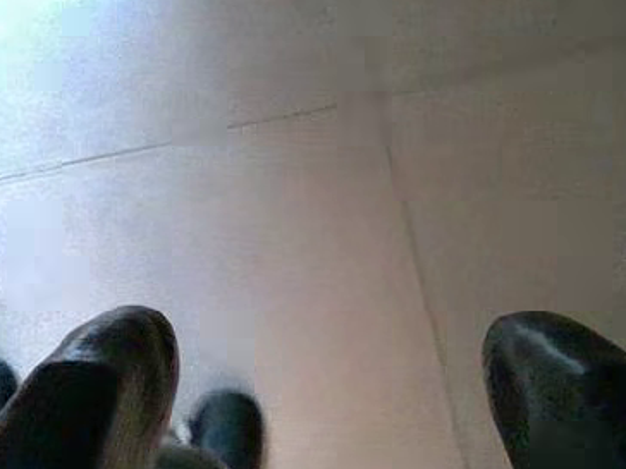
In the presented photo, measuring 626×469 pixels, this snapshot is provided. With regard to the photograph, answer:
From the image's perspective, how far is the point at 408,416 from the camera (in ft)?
2.073

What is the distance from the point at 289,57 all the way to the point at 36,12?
243mm

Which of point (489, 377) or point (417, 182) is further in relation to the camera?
point (417, 182)

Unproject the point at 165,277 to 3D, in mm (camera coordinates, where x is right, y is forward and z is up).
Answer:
(-135, 632, -40)

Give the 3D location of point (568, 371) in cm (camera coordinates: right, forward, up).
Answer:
(2.8, 7.7, -1.5)

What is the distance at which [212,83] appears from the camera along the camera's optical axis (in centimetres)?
65.0

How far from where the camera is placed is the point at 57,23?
653 mm

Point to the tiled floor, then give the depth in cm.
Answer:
(300, 62), 65.4 cm

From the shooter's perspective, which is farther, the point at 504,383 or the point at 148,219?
the point at 148,219

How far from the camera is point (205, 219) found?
0.638 meters

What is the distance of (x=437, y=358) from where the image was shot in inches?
25.03

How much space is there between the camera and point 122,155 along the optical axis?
0.643 m

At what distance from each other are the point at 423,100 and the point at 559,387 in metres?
0.600

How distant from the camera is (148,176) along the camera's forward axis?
64.1 cm

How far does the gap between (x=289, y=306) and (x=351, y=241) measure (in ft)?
0.271

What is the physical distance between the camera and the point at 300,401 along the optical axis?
628 mm

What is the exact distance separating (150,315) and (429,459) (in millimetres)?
579

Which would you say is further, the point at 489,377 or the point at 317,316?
the point at 317,316
